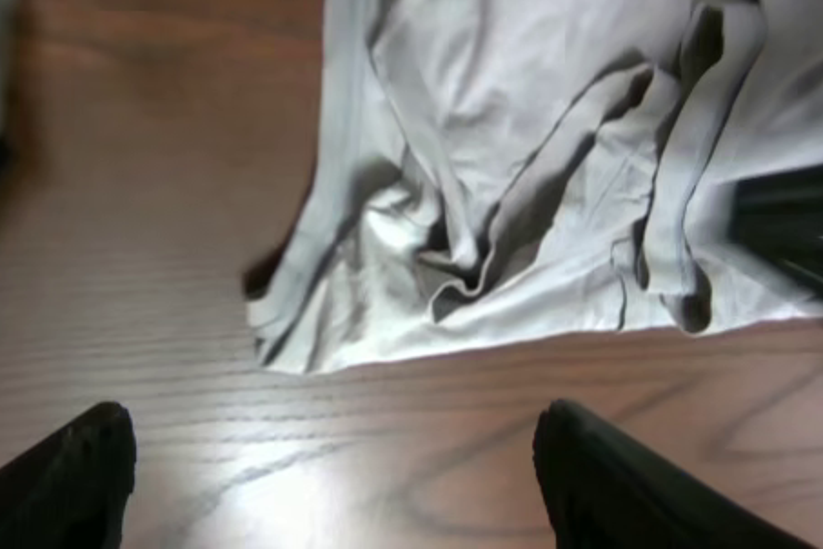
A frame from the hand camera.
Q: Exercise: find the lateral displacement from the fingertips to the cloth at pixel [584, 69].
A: Right 11.8 cm
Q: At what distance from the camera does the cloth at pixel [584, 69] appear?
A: 28.0 cm
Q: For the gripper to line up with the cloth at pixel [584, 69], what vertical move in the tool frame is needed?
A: Up 1.4 cm
